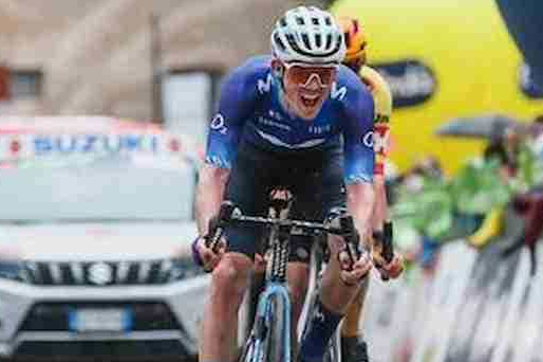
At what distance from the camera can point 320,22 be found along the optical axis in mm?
12143

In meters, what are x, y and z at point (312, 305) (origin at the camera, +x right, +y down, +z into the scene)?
(0.15, 0.46, 13.31)

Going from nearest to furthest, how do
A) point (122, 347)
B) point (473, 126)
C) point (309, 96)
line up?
1. point (309, 96)
2. point (122, 347)
3. point (473, 126)

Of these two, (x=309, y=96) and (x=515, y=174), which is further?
(x=515, y=174)

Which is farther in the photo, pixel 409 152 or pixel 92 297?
pixel 409 152

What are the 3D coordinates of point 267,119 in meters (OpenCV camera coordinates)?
(-0.01, -0.22, 12.79)

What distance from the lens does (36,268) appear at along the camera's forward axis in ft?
76.8

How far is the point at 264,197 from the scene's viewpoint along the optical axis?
13031mm

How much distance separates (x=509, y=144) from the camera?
99.6ft

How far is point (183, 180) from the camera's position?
25012 mm

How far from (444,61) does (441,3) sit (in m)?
1.13

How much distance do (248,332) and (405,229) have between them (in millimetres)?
23867

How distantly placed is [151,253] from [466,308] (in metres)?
6.28

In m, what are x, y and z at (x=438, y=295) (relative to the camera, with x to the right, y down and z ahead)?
(1.48, 1.01, 31.79)

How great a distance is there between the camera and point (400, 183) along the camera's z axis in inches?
1791

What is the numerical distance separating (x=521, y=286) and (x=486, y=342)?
6.56 feet

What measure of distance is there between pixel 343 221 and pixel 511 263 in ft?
46.5

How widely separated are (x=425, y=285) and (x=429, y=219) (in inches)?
39.0

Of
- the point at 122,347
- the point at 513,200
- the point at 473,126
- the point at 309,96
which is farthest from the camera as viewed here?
the point at 473,126

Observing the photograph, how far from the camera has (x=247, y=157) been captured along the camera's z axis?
12969mm

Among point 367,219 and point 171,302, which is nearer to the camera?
point 367,219

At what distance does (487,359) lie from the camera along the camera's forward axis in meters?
26.8

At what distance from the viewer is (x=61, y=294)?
76.1ft
